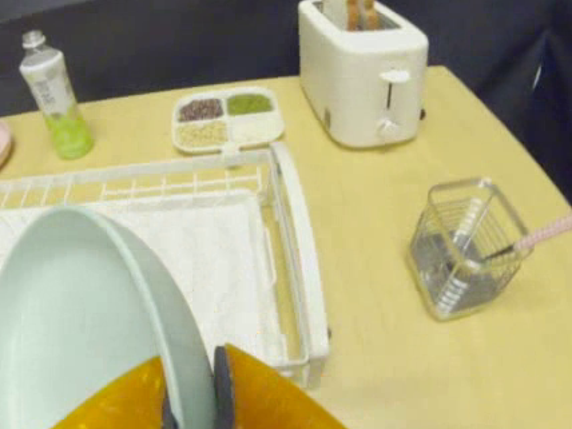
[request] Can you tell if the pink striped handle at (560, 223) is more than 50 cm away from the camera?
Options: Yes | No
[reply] No
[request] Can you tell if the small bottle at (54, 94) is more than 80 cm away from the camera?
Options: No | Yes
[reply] No
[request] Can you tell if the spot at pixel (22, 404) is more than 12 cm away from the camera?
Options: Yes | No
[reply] Yes
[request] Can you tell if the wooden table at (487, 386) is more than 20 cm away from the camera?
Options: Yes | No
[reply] Yes
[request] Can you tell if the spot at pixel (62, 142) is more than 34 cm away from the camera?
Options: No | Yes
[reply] Yes
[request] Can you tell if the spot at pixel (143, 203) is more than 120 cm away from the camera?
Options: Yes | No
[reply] No
